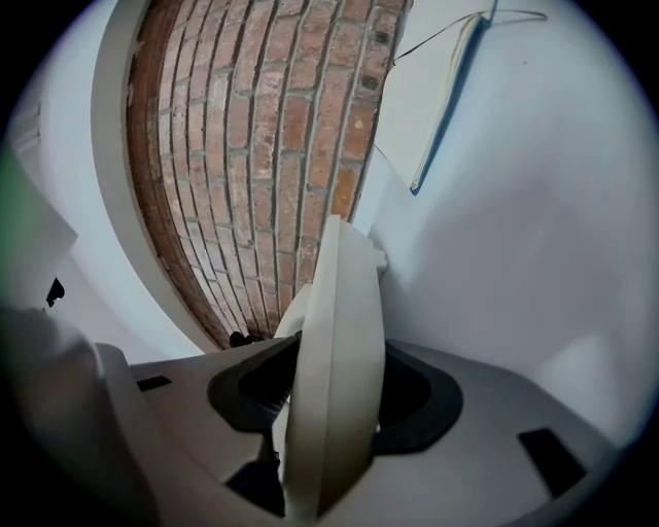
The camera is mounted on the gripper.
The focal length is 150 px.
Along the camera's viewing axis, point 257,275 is 479 millimeters out.
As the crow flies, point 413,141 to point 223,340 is 1320 millimeters.
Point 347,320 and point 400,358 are 32 millimeters apart.
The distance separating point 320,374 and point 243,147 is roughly 389 millimeters.
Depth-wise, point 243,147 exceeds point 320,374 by 190 millimeters.
